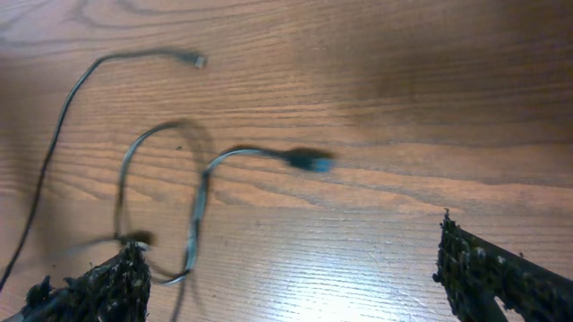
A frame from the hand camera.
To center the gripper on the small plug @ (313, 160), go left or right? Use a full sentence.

Compared with the jaws, the small plug @ (313, 160) is off to the right.

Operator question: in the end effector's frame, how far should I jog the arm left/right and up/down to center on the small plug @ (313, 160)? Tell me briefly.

Shift 2.5 cm to the right and 3.4 cm down.

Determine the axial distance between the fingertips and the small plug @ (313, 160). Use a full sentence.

Along where the gripper points, the separation between its tips and the small plug @ (313, 160) is 15.6 cm.

